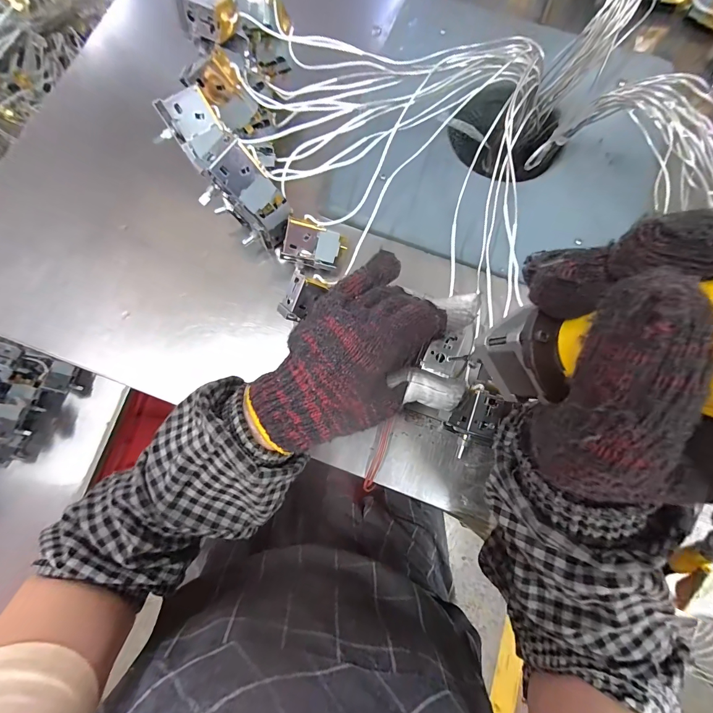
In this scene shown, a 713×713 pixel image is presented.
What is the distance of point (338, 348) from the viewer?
0.216 meters

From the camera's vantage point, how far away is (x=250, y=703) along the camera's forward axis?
183 millimetres

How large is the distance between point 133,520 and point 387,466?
0.198 m

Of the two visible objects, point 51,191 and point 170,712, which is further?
point 51,191

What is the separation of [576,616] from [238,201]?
371 mm

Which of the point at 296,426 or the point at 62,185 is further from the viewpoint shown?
the point at 62,185

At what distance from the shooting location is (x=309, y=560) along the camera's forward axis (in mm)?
348

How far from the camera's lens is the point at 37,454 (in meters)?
0.590

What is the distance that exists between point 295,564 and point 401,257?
322 mm

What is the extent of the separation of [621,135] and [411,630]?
0.508 m

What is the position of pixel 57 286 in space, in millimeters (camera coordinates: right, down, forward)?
(-297, -69, 344)

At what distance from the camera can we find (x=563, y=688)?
0.714 ft

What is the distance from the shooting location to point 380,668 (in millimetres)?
227

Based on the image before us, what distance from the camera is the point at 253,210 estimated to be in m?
0.289

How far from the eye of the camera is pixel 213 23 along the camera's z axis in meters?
0.274

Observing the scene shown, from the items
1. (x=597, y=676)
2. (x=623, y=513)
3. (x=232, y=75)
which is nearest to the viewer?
(x=623, y=513)

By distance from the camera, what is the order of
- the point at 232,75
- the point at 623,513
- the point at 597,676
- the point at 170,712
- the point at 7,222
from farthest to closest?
the point at 7,222
the point at 232,75
the point at 597,676
the point at 170,712
the point at 623,513

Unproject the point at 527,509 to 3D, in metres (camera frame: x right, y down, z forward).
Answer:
(0.086, 0.077, 0.174)

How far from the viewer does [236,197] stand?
10.85 inches

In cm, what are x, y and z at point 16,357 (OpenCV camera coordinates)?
(-52.1, 0.1, 53.1)

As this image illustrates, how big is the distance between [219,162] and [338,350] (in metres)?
0.169

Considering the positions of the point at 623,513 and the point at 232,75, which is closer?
the point at 623,513

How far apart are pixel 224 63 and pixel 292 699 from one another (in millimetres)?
443
